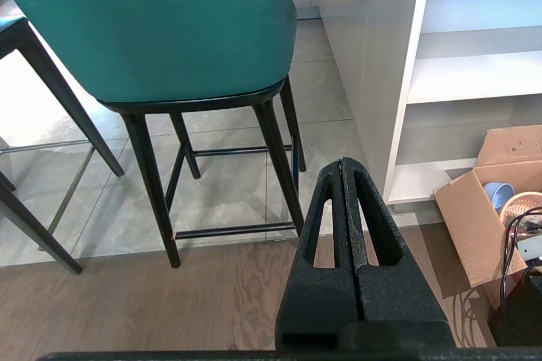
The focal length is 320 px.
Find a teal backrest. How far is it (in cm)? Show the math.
Pixel: (145, 50)
Opposite edges: (54, 51), (292, 51)
Size in the image = 292 - 54 = 238 px
Real size ≈ 38.3 cm
Distance from the camera = focal length · real size / size in the image = 320 · 38.3 / 238 = 51.5 cm
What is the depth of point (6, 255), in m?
1.023
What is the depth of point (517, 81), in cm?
76.0
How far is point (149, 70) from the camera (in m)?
0.524
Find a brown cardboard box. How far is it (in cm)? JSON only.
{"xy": [522, 151], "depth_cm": 87.8}
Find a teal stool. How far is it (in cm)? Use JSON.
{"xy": [174, 58], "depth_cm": 51.2}
